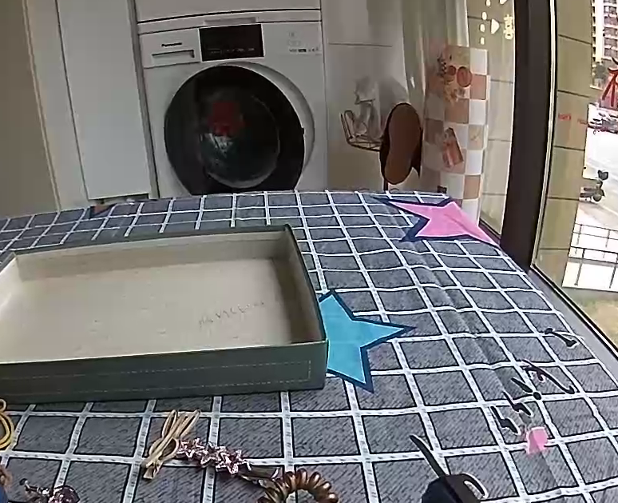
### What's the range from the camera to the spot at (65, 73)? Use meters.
1.444 meters from the camera.

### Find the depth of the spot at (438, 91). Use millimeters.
Looks like 1177 millimeters.

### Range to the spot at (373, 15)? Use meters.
It's roughly 1.546 meters from the lens.

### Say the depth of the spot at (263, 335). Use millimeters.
The depth is 360 millimeters.

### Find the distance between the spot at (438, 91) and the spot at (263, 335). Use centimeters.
Around 101.4 centimeters.

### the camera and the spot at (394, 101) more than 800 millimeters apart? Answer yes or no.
Yes.

